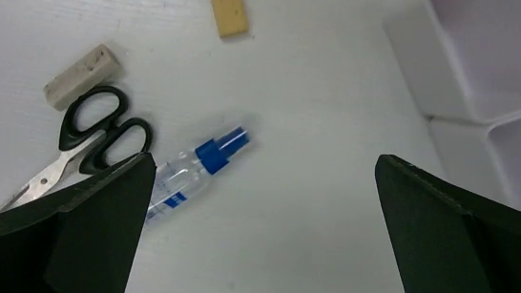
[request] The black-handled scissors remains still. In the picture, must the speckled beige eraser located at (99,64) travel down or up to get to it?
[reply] Down
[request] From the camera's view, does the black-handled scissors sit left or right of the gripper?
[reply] Left
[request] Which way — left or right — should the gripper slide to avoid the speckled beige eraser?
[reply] Right
